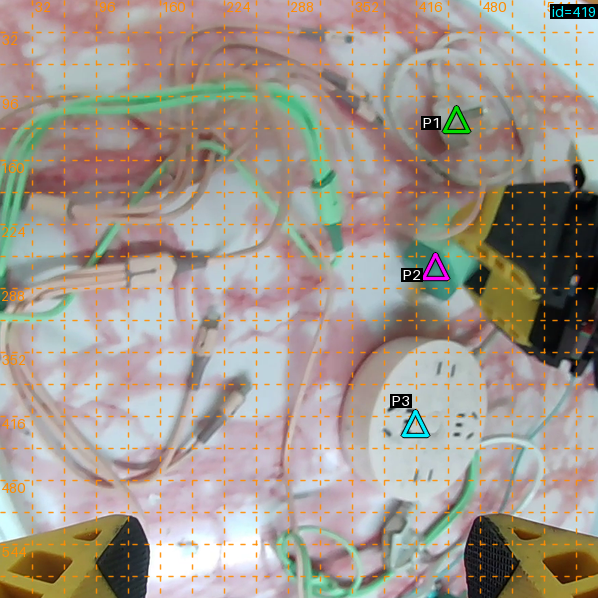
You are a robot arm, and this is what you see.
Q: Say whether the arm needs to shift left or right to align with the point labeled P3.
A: right
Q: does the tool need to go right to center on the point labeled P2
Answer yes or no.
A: yes
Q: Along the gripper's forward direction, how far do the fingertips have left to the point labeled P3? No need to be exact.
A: 13 cm
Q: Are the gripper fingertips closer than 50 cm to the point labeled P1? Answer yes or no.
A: yes
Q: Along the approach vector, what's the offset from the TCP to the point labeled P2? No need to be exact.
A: 18 cm
